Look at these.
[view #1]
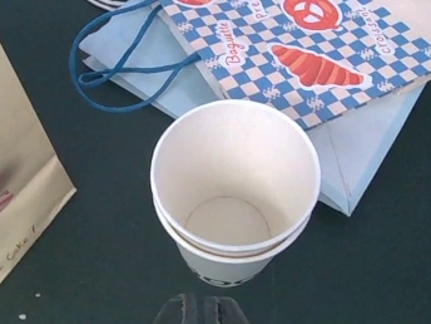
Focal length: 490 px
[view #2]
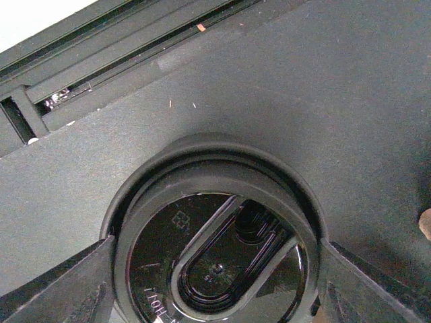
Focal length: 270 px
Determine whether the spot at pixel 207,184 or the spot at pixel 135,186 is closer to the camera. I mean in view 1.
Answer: spot at pixel 207,184
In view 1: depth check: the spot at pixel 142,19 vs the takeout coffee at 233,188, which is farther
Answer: spot at pixel 142,19
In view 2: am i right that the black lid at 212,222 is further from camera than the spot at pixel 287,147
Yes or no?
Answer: No
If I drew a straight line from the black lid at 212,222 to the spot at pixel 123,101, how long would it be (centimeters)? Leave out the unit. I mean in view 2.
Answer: 9.6
